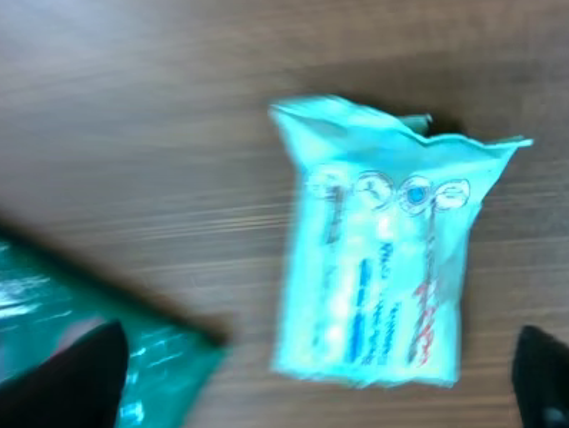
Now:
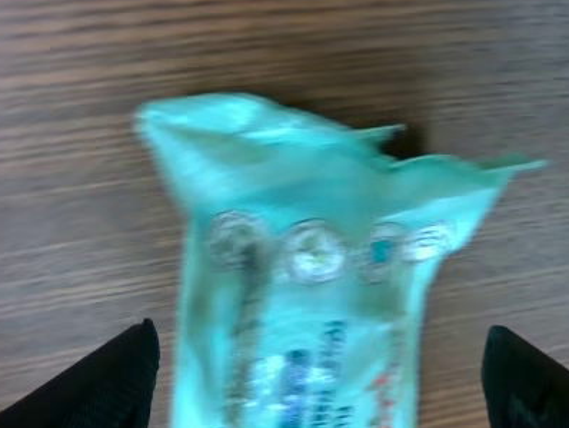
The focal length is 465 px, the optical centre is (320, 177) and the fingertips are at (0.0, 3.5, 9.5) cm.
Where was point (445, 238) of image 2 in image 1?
[462, 193]
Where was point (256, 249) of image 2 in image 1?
[339, 188]
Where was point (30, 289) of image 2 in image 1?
[204, 218]
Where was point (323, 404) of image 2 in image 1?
[381, 299]
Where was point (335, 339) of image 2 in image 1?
[383, 254]
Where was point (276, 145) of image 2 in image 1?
[353, 127]
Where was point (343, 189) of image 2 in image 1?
[394, 155]
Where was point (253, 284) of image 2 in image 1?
[337, 211]
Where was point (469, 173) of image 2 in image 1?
[478, 147]
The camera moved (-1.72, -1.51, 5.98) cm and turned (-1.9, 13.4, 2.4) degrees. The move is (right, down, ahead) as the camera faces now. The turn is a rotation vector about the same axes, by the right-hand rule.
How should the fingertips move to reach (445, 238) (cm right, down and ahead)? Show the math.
In image 1: (462, 193)
Lens distortion: small
Corrected for the turn = (462, 193) rotated by (1.9, -13.4, -2.4) degrees = (349, 174)
Shift in x = 349 - 445 = -96 px
Pixels from centre = 349 - 320 = 29 px
Depth = (focal length * move right - pixels from centre * move ahead) / shift = (465 * (-1.72) - 29 * 5.98) / (-96) = (-799.8 - 173.42) / (-96) = -973.22 / (-96) = 10.1 cm
Right of the camera = (x - centre x) * depth / focal length = (445 - 320) * 10.1 / 465 = 2.7 cm
Down from the camera = (y - centre y) * depth / focal length = (238 - 177) * 10.1 / 465 = 1.3 cm
Offset = (right, down, depth) - fingertips = (2.7, 1.3, 10.1) - (0.0, 3.5, 9.5) = (2.7, -2.2, 0.6) cm
If I closed now, would that point be between the fingertips? maybe
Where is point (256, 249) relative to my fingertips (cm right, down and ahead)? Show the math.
In image 1: (339, 188)
Lens distortion: small
Corrected for the turn = (339, 188) rotated by (1.9, -13.4, -2.4) degrees = (229, 174)
Shift in y = 174 - 249 = -75 px
Pixels from centre = 174 - 177 = -3 px
Depth = (focal length * move down - pixels from centre * move ahead) / shift = (465 * (-1.51) - (-3) * 5.98) / (-75) = (-702.15 - (-17.94)) / (-75) = -684.21 / (-75) = 9.1 cm
Right of the camera = (x - centre x) * depth / focal length = (256 - 320) * 9.1 / 465 = -1.3 cm
Down from the camera = (y - centre y) * depth / focal length = (249 - 177) * 9.1 / 465 = 1.4 cm
Offset = (right, down, depth) - fingertips = (-1.3, 1.4, 9.1) - (0.0, 3.5, 9.5) = (-1.3, -2.1, -0.4) cm
If I closed now, would that point be between the fingertips? no
